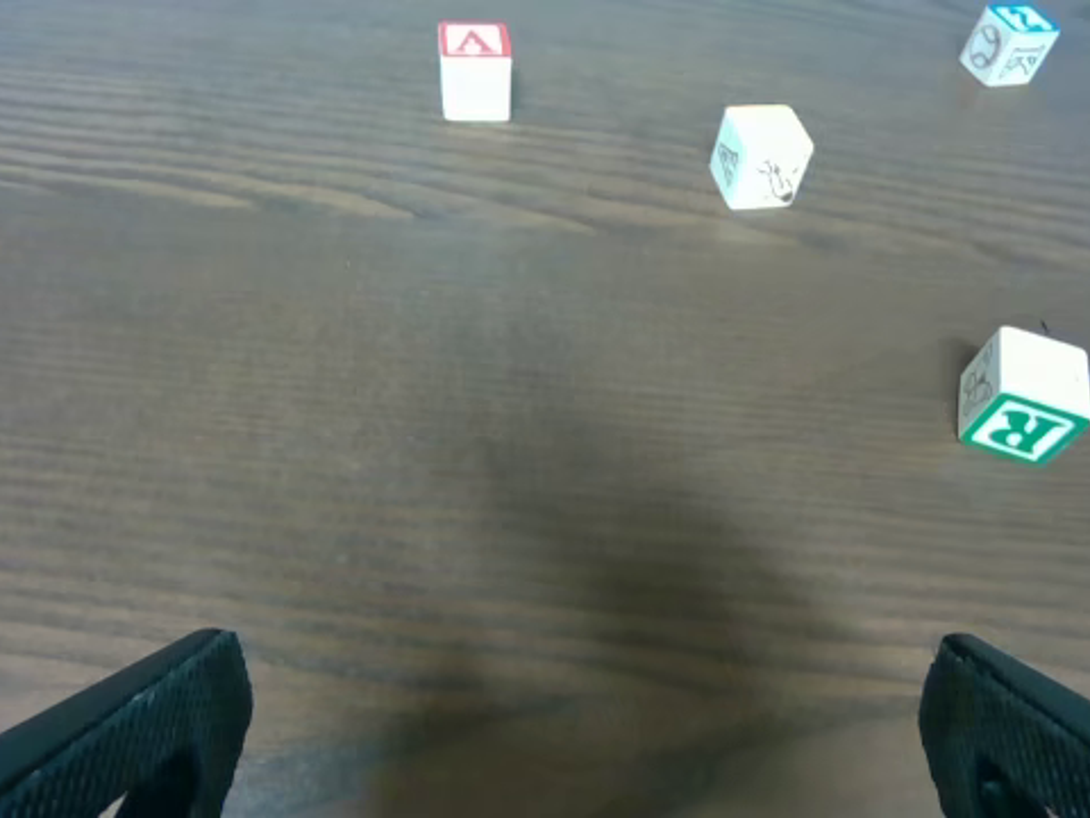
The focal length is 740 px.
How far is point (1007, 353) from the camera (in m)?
0.239
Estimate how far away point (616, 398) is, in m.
0.251
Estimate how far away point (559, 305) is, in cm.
27.3
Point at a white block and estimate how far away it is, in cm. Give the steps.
Pixel: (475, 48)
Opposite edges: (441, 71), (509, 71)
Apparent size = 509 - 441 = 68 px
True size ~ 2.9 cm
Distance from the camera = focal length * true size / apparent size = 740 * 2.9 / 68 = 31.6 cm
